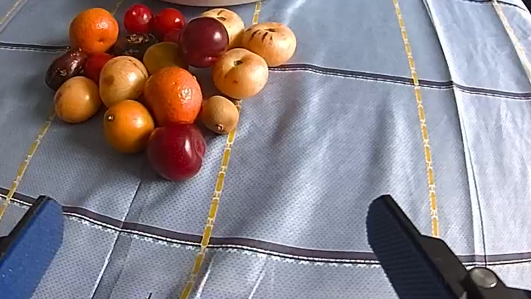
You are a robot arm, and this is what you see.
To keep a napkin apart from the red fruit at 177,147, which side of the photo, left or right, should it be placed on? Right
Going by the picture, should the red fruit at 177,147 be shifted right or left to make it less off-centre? Right
